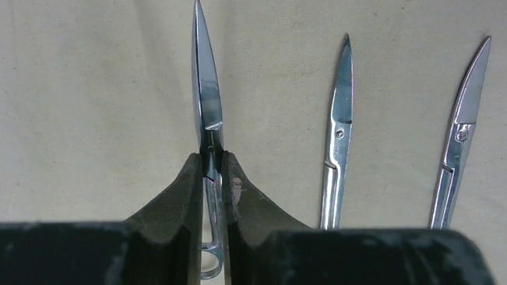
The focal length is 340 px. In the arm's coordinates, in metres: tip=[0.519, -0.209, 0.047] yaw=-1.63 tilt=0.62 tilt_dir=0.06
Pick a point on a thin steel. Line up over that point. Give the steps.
Thin steel: pixel (467, 103)
Spot straight below the gripper: (217, 140)
Offset right in the image ≈ 0.120 m
Offset up in the image ≈ 0.021 m
Image right, in the arm's axes = (cos(yaw), sin(yaw)) = (cos(-1.63), sin(-1.63)) = (-0.059, -0.998)
Image up, in the arm's axes = (-sin(yaw), cos(yaw)) = (0.998, -0.059)
Move = offset right · image right + offset up · image up = 0.120 · (-0.059, -0.998) + 0.021 · (0.998, -0.059) = (0.014, -0.121) m
Target = tip + move = (0.519, -0.209) + (0.014, -0.121) = (0.533, -0.330) m
Distance to move = √(0.014² + (-0.121)²) = 0.122 m
Lined up before the move (within 0.02 m)? 0.122 ≥ 0.02, so no
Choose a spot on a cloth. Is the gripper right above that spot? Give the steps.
Cloth: pixel (38, 131)
Spot straight below the gripper: (217, 140)
Offset right in the image ≈ -0.098 m
Offset up in the image ≈ 0.003 m
Image right, in the arm's axes = (cos(yaw), sin(yaw)) = (cos(-1.63), sin(-1.63)) = (-0.059, -0.998)
Image up, in the arm's axes = (-sin(yaw), cos(yaw)) = (0.998, -0.059)
Move = offset right · image right + offset up · image up = -0.098 · (-0.059, -0.998) + 0.003 · (0.998, -0.059) = (0.009, 0.098) m
Target = tip + move = (0.519, -0.209) + (0.009, 0.098) = (0.528, -0.111) m
Distance to move = √(0.009² + 0.098²) = 0.098 m
Lined up (within 0.02 m)? 0.098 ≥ 0.02, so no
